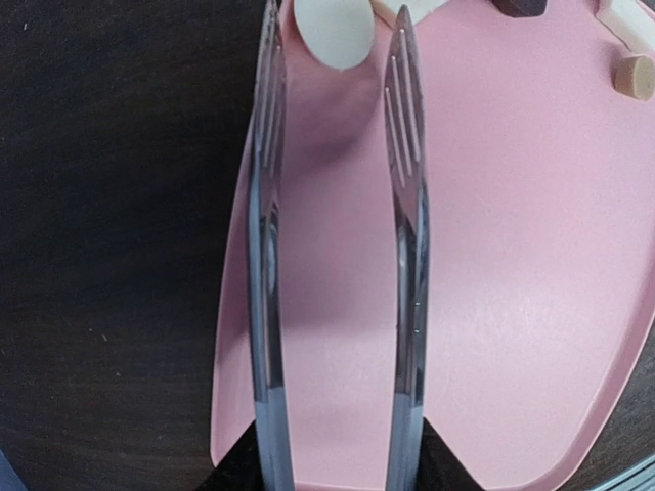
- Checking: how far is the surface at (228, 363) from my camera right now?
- approx. 137 millimetres
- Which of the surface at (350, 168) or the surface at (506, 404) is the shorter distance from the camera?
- the surface at (350, 168)
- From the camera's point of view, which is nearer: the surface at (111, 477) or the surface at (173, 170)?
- the surface at (173, 170)
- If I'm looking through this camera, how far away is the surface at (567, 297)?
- approx. 142 millimetres
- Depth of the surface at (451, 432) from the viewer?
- approx. 154 millimetres
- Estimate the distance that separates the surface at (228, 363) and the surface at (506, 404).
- approx. 138 millimetres
